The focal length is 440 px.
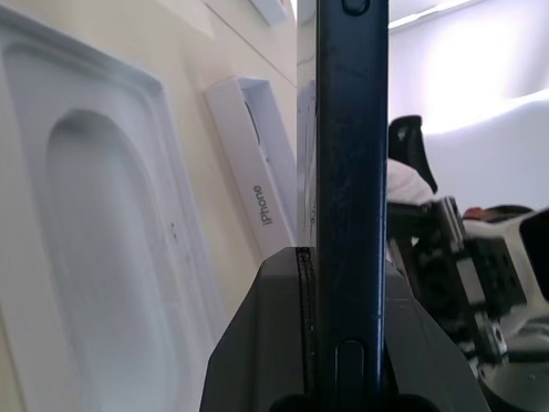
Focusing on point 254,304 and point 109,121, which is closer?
point 254,304

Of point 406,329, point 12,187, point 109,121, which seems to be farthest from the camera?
point 109,121

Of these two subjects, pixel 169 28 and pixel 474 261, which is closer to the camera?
pixel 474 261

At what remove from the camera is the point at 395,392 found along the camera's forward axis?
0.06m

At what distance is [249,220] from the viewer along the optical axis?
0.33 meters

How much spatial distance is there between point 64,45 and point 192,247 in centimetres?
10.5

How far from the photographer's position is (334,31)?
0.06 metres

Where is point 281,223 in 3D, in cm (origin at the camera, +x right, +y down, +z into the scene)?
(0.5, 1.3, 32.9)

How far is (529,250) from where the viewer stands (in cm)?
19.6

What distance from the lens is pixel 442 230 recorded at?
21.0 cm

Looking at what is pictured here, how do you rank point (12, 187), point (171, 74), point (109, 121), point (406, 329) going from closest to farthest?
point (406, 329) < point (12, 187) < point (109, 121) < point (171, 74)

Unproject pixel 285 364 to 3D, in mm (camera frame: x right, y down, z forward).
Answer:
(2, 23, 63)

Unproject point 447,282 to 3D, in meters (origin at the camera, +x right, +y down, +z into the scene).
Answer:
(0.083, 0.037, 0.208)

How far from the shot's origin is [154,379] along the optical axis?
17.2 centimetres

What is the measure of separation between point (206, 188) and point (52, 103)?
124 millimetres

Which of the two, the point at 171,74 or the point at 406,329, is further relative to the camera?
the point at 171,74

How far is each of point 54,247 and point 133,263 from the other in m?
0.04

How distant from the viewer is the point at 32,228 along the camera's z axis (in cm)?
13.7

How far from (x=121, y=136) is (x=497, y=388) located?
294 mm

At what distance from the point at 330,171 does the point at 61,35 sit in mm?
150

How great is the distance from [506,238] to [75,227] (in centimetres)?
18.7

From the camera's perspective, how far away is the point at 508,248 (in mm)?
203

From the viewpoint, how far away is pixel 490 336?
19.7cm
